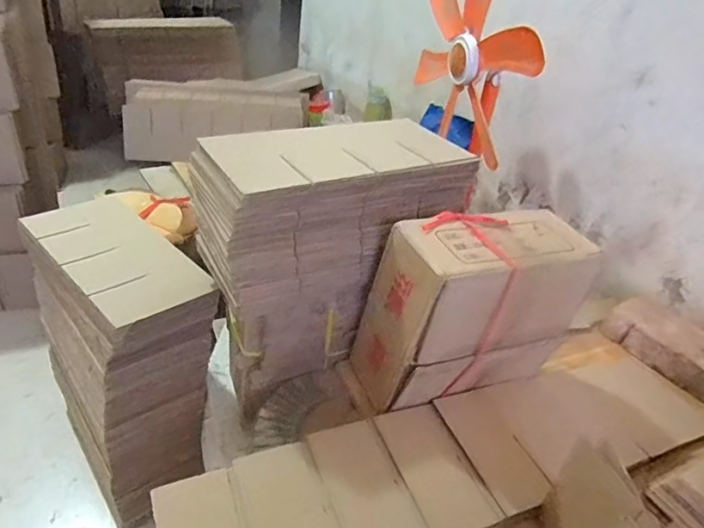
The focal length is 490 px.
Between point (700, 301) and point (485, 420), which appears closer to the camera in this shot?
point (485, 420)

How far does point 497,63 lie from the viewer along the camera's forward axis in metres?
0.98

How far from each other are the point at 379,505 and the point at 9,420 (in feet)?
2.86

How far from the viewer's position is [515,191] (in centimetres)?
136.5

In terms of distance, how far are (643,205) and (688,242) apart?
0.372 ft

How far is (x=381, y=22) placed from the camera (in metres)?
1.81

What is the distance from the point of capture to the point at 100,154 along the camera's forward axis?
77.08 inches

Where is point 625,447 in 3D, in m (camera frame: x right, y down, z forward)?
(0.396, 0.267, 0.752)

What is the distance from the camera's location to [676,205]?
104.8cm

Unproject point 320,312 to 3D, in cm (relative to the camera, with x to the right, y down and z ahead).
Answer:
(-4.8, 7.2, 73.1)

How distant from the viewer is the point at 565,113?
1291 millimetres

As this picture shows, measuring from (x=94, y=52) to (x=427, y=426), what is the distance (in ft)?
5.99

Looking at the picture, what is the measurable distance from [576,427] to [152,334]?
0.63m

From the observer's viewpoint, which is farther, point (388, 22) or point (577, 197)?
point (388, 22)

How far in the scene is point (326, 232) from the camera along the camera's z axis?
0.64m

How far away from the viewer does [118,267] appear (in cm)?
73.8

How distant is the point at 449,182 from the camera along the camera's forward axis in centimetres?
70.9

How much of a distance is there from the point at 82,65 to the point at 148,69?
23.2cm

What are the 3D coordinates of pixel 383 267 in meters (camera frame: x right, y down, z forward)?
(0.042, 0.005, 0.678)

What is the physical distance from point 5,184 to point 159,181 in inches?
17.96

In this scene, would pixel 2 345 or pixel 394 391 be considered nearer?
pixel 394 391

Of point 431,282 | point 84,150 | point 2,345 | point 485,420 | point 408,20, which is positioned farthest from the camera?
point 84,150

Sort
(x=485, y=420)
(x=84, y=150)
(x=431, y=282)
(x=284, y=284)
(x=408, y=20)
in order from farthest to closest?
(x=84, y=150)
(x=408, y=20)
(x=485, y=420)
(x=284, y=284)
(x=431, y=282)
